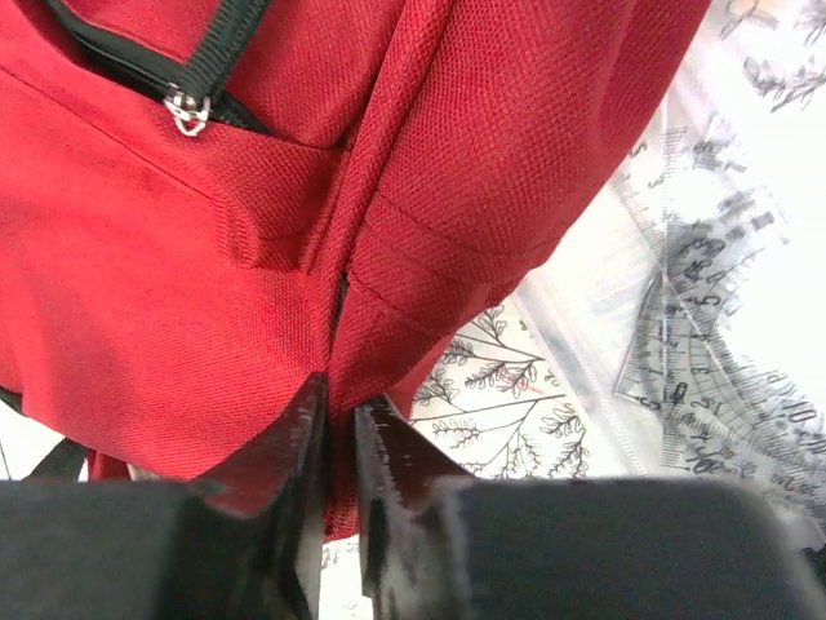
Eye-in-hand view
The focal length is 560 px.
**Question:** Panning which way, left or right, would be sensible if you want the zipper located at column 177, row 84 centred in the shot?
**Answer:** left

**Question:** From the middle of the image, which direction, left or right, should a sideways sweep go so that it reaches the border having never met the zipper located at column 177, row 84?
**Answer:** right

